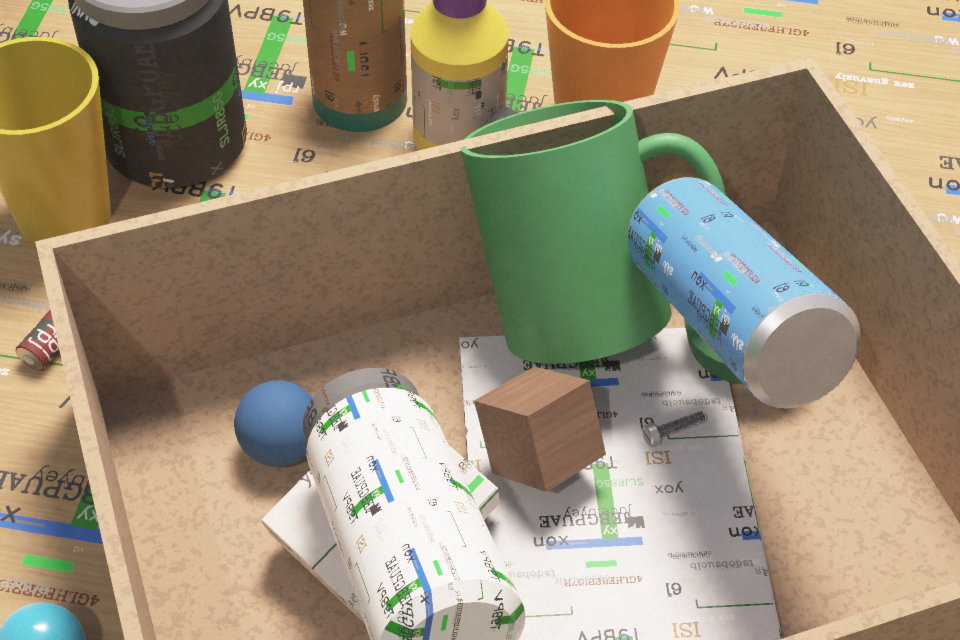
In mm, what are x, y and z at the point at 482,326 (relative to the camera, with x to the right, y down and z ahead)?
(1, 4, 825)

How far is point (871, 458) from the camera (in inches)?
30.51

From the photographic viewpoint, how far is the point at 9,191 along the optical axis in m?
0.82

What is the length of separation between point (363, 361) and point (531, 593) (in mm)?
167

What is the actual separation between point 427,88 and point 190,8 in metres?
0.14

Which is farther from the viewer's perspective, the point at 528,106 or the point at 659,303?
the point at 528,106

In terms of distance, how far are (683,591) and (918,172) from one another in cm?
33.2

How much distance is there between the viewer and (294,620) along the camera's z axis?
2.342 feet

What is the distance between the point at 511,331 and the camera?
2.496 ft

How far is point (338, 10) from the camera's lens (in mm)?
847

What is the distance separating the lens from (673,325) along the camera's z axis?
2.713 ft

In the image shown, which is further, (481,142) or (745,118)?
(745,118)

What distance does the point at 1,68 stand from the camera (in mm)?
819

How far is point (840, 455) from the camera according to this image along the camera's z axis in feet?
2.55

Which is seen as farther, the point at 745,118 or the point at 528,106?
the point at 528,106

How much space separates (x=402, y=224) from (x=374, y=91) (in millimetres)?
155

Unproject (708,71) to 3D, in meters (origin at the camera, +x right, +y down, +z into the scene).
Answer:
(0.144, -0.156, 0.958)
